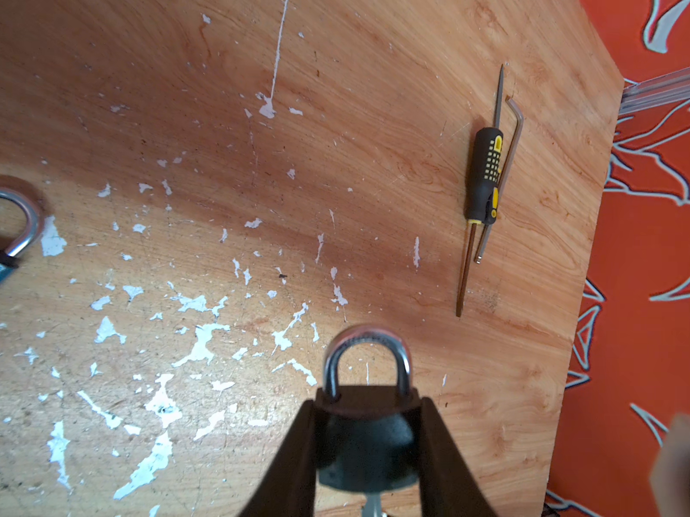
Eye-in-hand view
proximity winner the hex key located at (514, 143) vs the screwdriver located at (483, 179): the screwdriver
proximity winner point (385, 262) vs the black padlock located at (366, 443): the black padlock located at (366, 443)
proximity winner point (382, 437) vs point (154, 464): point (382, 437)
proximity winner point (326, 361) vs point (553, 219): point (326, 361)
